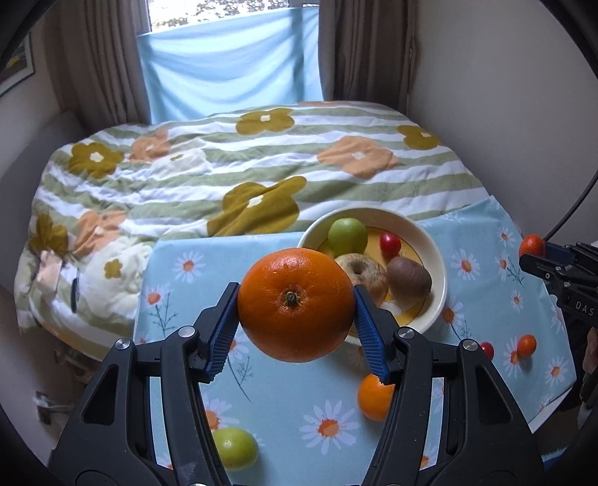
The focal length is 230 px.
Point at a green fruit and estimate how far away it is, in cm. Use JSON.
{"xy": [347, 233], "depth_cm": 27.7}
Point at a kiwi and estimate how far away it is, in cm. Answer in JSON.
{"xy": [410, 280], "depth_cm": 24.3}
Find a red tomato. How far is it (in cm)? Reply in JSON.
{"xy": [389, 240], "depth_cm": 29.2}
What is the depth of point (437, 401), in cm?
17.5
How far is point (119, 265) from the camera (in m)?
0.495
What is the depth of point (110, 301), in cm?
43.9
